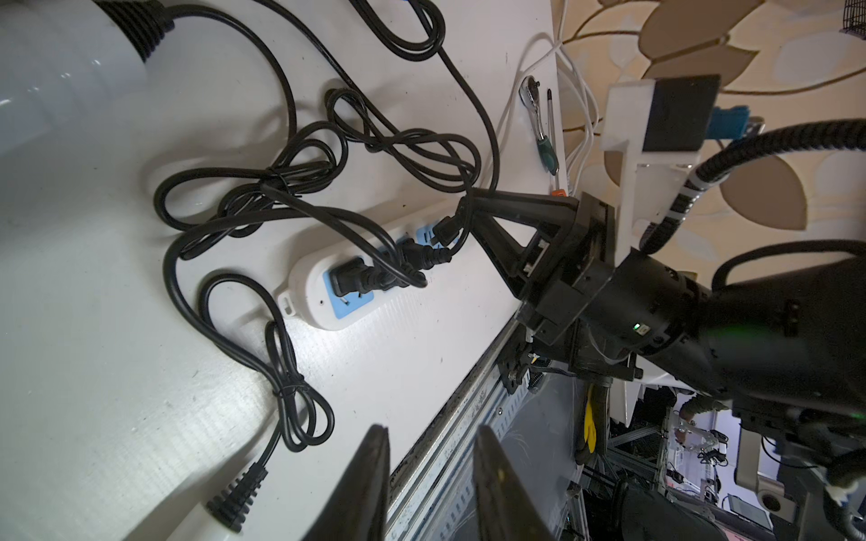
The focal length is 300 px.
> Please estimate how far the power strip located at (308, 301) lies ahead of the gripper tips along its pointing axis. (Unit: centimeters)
10.0
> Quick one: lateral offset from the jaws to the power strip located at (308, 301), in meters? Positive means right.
-0.078
